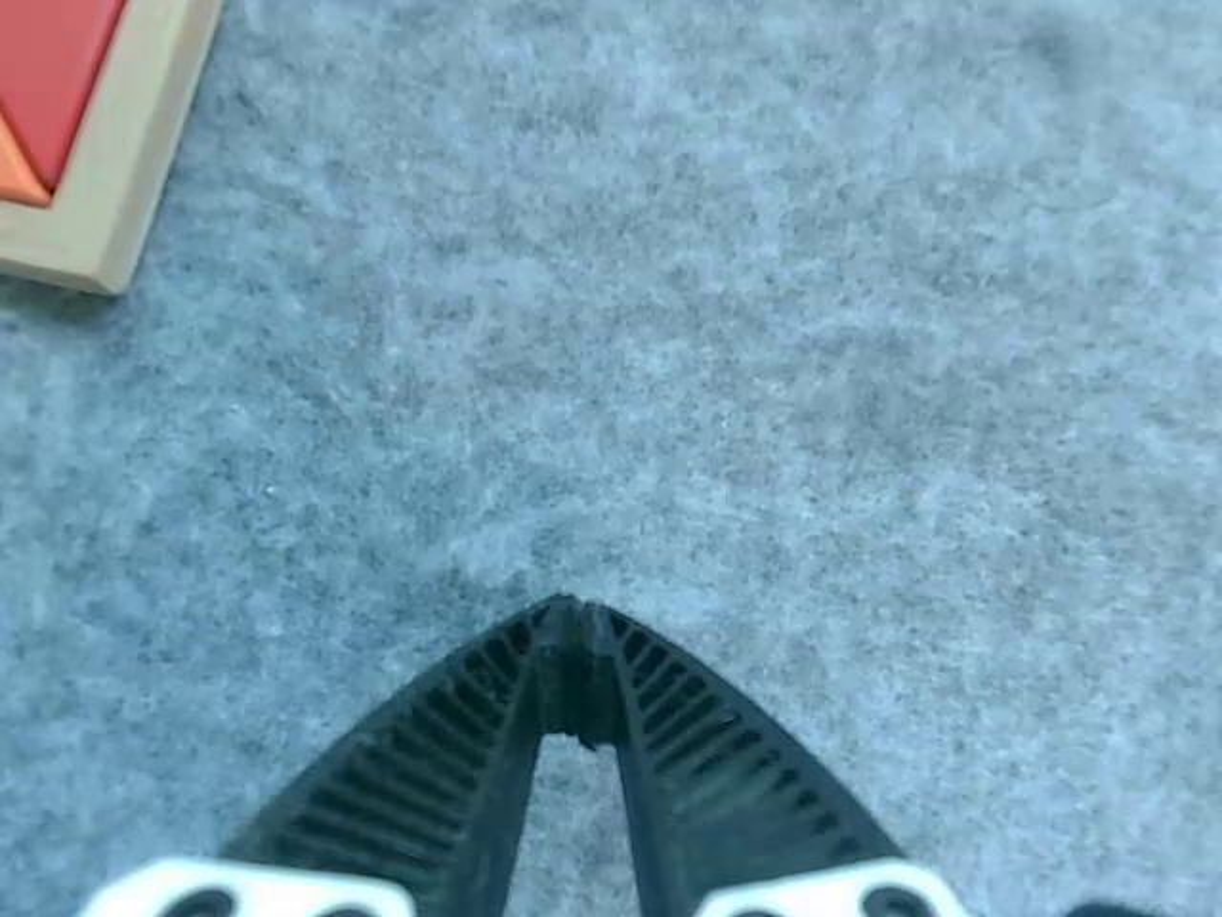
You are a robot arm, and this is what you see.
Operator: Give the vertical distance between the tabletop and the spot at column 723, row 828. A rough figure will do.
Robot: The spot at column 723, row 828 is 0.05 m above the tabletop.
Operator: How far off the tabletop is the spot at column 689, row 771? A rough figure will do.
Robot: The spot at column 689, row 771 is 0.04 m above the tabletop.
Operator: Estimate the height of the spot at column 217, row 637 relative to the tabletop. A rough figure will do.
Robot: Measured up from the tabletop, the spot at column 217, row 637 is at 0.00 m.
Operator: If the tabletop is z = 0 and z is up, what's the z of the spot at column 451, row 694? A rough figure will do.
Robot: Relative to the tabletop, the height of the spot at column 451, row 694 is 0.03 m.
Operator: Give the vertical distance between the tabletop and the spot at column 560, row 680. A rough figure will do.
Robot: The spot at column 560, row 680 is 0.02 m above the tabletop.
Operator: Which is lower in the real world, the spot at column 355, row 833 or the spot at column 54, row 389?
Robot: The one that's lower is the spot at column 54, row 389.
